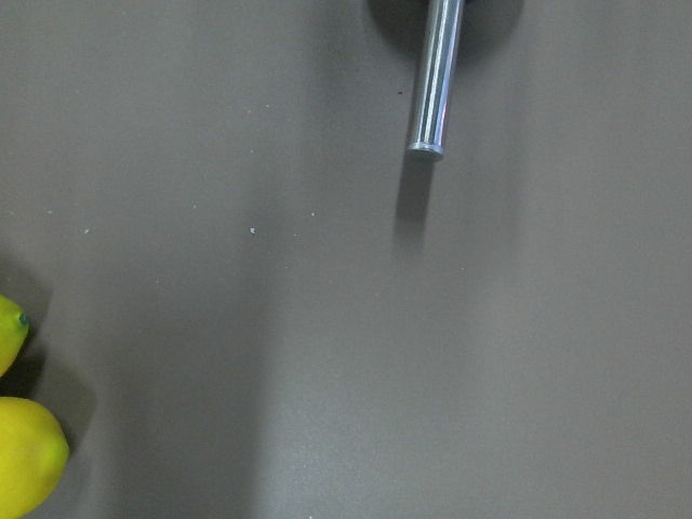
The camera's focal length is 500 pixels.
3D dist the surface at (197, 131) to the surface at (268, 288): 10.3 centimetres
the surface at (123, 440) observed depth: 30.0 centimetres
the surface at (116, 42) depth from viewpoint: 29.9 centimetres
